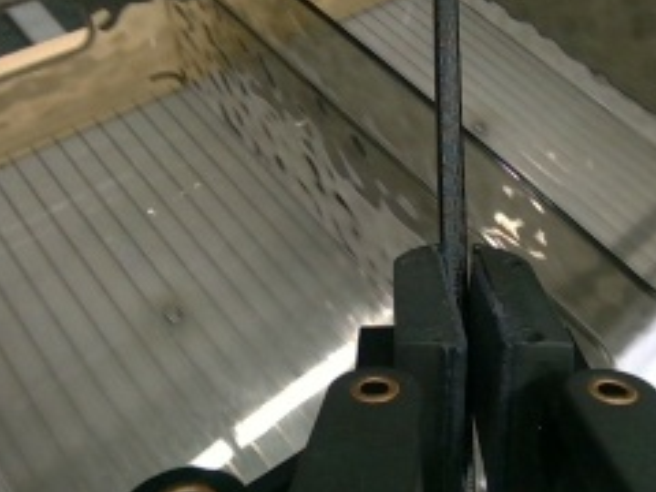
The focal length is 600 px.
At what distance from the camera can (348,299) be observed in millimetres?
251

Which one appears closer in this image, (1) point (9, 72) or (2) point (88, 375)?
(2) point (88, 375)

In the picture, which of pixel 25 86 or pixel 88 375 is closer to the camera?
pixel 88 375

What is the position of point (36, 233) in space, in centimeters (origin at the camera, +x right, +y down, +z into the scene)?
(-12.0, -0.5, 26.5)

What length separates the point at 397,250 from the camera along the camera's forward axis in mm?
226

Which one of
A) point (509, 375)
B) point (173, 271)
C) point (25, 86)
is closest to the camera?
point (509, 375)

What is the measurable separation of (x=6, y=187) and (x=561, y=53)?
0.30 m

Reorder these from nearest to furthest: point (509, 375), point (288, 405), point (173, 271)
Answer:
point (509, 375)
point (288, 405)
point (173, 271)

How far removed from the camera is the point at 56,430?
8.74 inches

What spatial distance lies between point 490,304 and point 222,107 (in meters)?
0.23

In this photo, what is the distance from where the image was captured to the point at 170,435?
221 mm

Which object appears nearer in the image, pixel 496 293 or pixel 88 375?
pixel 496 293

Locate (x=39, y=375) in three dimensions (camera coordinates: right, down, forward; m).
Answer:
(-0.105, 0.048, 0.233)

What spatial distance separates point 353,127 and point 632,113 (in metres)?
0.20

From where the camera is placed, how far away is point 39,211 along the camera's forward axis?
0.27 m

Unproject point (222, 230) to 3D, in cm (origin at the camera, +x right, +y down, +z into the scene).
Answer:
(-4.5, -0.6, 26.8)

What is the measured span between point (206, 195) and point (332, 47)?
0.09 meters

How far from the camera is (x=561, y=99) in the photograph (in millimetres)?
323

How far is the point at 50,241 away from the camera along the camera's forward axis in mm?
263

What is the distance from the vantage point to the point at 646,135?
0.31m

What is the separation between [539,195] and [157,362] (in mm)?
155

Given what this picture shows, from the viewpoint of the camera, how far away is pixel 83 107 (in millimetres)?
297

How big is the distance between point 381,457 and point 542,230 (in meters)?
0.15
